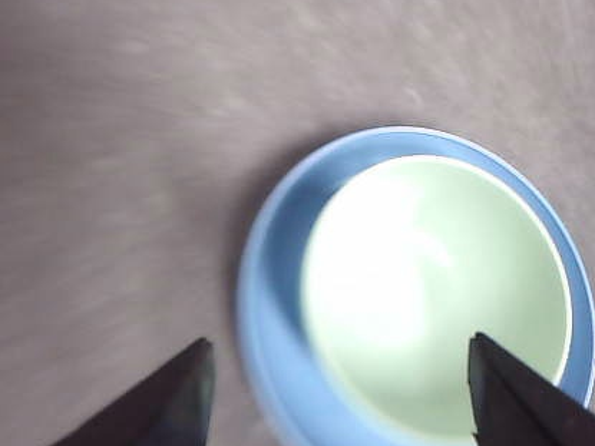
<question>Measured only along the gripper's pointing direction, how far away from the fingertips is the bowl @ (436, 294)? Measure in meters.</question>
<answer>0.217 meters</answer>
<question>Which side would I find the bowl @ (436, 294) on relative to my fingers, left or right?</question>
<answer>Right</answer>
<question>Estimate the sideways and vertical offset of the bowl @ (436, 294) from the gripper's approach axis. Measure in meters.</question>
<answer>Right 0.051 meters and down 0.106 meters</answer>
